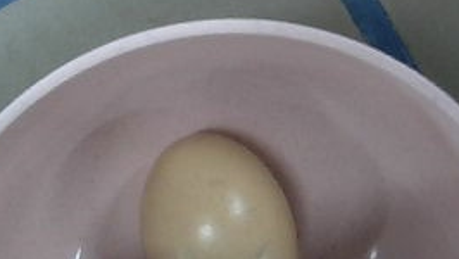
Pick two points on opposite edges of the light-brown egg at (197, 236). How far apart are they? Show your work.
True size ≈ 4.2 cm
Endpoints: (142, 236), (295, 236)
Apparent size = 295 − 142 = 153 px
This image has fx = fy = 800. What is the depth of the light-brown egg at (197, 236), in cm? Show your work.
Distance = focal length × true size / apparent size = 800 × 4.2 / 153 = 22.0 cm
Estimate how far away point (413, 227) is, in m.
0.218
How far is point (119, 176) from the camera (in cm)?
23.0
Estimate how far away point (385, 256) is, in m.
0.229
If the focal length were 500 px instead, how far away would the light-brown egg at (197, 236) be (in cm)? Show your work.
Distance = focal length × true size / apparent size = 500 × 4.2 / 153 = 13.7 cm
